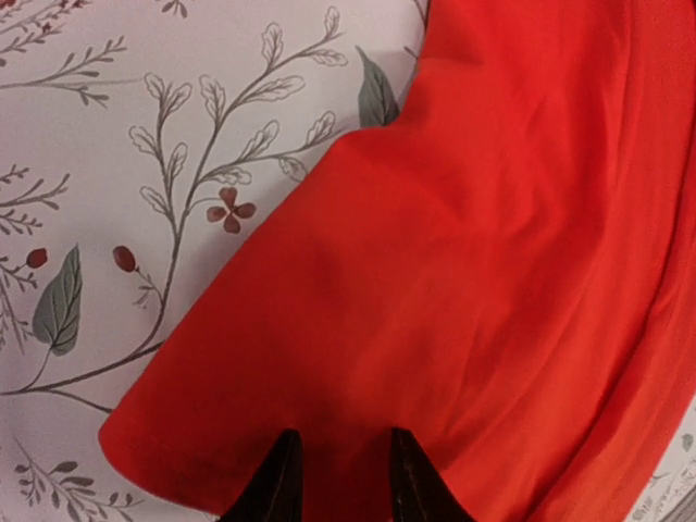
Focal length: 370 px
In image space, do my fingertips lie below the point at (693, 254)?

Yes

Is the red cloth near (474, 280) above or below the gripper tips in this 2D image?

Above

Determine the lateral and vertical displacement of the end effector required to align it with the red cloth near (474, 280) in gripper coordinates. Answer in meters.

0.039 meters right, then 0.035 meters up

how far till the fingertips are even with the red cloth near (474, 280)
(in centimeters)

About 3.2 centimeters

